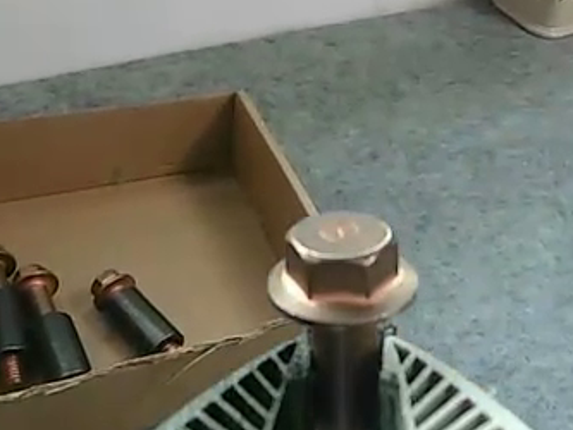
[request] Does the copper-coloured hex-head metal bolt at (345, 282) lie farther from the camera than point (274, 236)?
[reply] no
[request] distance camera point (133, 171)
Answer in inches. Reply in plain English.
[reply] The camera is separated from point (133, 171) by 16.9 in.
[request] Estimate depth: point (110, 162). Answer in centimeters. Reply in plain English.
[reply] Point (110, 162) has a depth from the camera of 41.9 cm.
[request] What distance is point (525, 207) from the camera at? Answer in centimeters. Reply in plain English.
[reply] From the viewpoint of this photo, point (525, 207) is 46.1 cm away.
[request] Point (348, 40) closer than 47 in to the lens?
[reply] yes
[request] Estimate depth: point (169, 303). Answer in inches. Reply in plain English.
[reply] Point (169, 303) is at a depth of 14.6 in.
